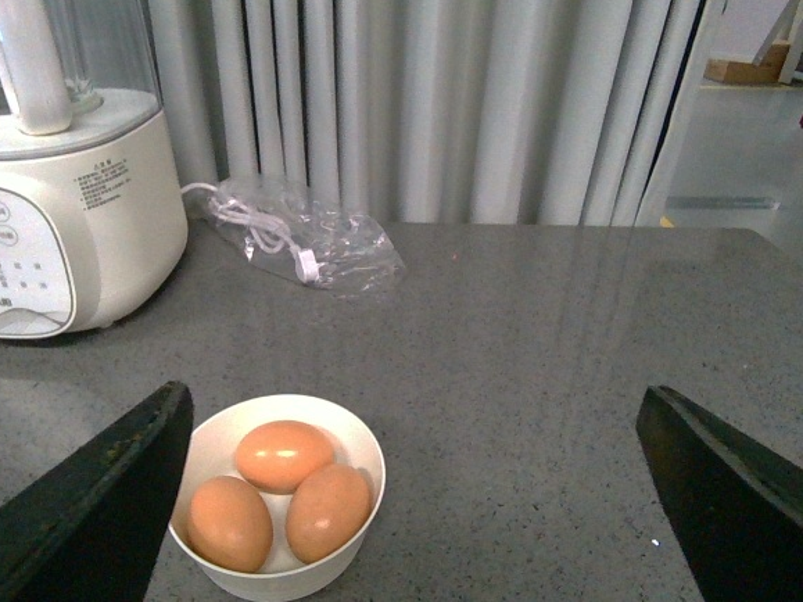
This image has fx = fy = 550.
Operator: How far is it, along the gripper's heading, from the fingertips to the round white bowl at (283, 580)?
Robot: That'd be 3.0 inches.
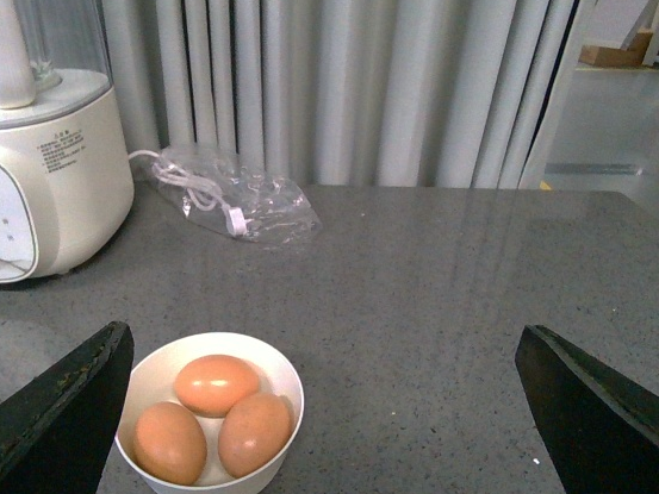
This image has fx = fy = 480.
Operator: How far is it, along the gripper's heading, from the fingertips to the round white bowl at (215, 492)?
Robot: That'd be 2.9 inches.
